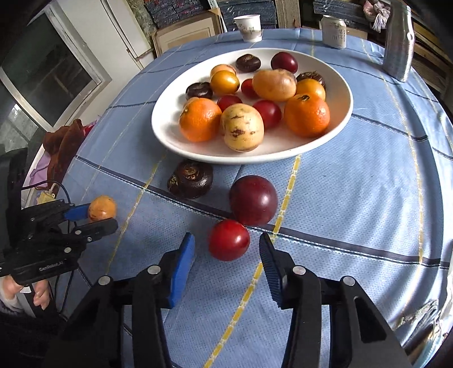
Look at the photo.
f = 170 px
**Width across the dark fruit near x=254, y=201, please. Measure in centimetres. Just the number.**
3.6

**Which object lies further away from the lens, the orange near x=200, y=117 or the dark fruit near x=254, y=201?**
orange

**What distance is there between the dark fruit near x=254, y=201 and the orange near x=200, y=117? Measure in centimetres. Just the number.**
9.4

